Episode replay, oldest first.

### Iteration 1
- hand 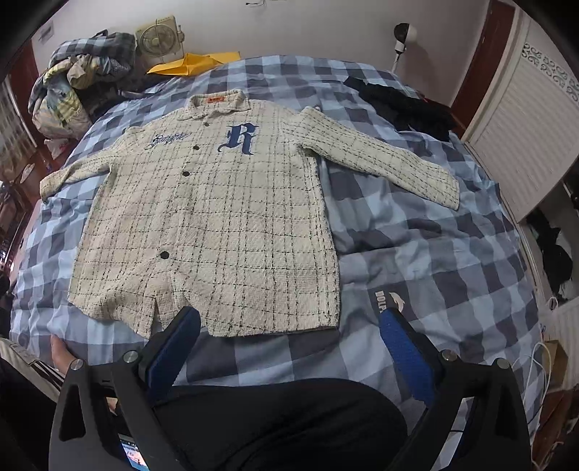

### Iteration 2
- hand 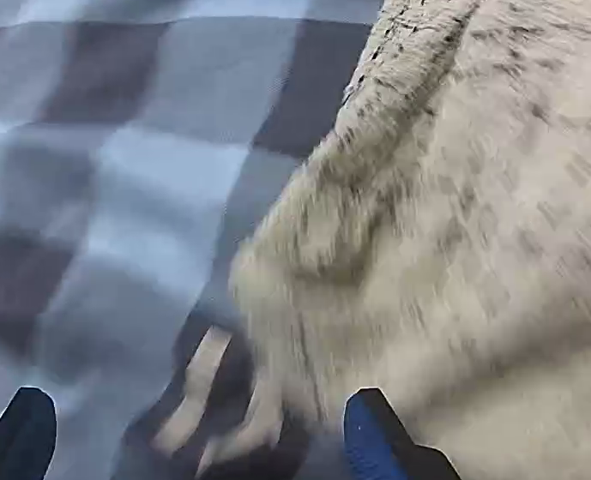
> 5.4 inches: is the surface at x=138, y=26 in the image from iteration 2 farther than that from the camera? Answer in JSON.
{"result": true}
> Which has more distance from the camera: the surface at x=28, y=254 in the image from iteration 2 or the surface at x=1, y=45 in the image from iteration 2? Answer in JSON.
{"result": "surface at x=1, y=45 in the image from iteration 2"}
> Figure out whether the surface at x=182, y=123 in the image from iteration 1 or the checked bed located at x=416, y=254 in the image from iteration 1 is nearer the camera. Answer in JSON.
{"result": "checked bed located at x=416, y=254 in the image from iteration 1"}
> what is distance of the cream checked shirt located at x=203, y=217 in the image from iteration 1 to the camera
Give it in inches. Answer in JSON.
{"result_in": 13.5}
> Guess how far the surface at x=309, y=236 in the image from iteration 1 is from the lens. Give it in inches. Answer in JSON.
{"result_in": 13.2}
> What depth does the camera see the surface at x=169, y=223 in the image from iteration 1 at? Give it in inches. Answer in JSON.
{"result_in": 13.0}
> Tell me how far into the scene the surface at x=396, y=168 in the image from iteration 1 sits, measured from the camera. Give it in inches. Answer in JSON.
{"result_in": 16.1}
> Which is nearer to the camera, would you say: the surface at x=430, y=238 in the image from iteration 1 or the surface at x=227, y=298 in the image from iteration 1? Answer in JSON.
{"result": "surface at x=227, y=298 in the image from iteration 1"}
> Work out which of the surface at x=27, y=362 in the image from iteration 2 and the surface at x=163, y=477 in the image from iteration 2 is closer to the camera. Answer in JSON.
{"result": "surface at x=163, y=477 in the image from iteration 2"}
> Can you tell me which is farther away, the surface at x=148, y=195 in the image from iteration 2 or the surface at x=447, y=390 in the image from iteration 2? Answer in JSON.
{"result": "surface at x=148, y=195 in the image from iteration 2"}
